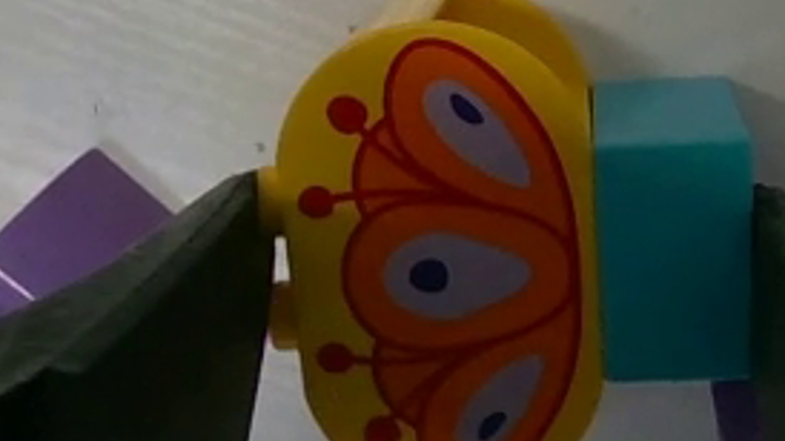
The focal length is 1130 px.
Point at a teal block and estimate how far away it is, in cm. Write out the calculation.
Location: (671, 224)
Endpoints: (597, 231), (749, 226)
Span in the image = √((749 − 597)² + (231 − 226)²) = 152 px
True span ≈ 1.8 cm
Distance from the camera = focal length × true span / span in the image = 1130 × 1.8 / 152 = 13.4 cm
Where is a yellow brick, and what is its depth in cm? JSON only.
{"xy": [436, 262], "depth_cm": 13.6}
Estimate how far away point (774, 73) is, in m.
0.162
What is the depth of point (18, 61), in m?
0.163
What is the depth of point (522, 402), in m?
0.140
